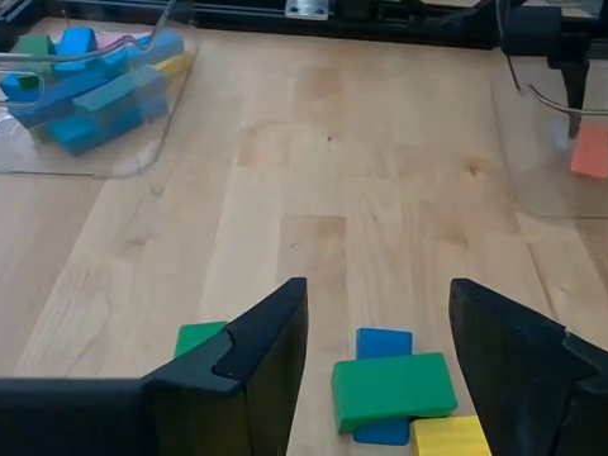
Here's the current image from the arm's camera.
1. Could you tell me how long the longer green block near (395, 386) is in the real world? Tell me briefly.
Best guess, 0.062 m.
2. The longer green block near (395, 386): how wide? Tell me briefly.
Maybe 0.030 m.
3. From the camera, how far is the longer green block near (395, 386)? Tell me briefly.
0.210 m.
